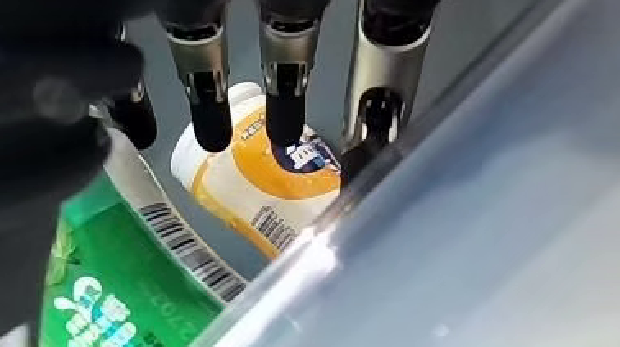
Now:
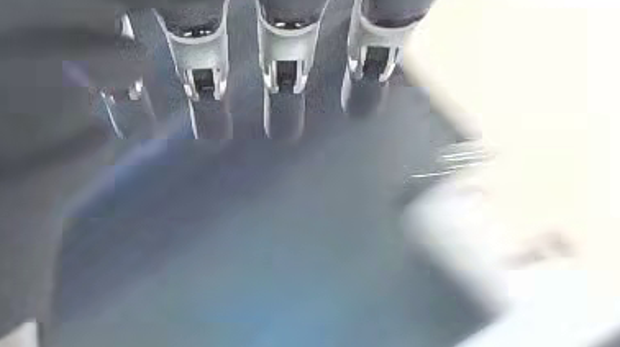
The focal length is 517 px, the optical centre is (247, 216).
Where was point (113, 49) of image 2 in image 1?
on the gripper
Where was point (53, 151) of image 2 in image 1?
on the gripper
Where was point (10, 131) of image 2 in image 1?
on the gripper
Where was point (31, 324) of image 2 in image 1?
on the gripper
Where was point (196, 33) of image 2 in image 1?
on the gripper
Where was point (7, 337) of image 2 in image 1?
on the gripper
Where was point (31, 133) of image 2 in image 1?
on the gripper
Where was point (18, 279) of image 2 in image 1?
on the gripper
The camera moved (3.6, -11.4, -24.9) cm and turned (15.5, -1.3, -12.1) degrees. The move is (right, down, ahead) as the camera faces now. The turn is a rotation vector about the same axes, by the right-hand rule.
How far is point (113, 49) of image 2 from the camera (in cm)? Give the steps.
Same point in image 1: it moves with the camera, so can't triangulate
Estimated depth ~ 6.2 cm
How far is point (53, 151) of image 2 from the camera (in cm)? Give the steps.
Same point in image 1: it moves with the camera, so can't triangulate
Estimated depth ~ 6.0 cm
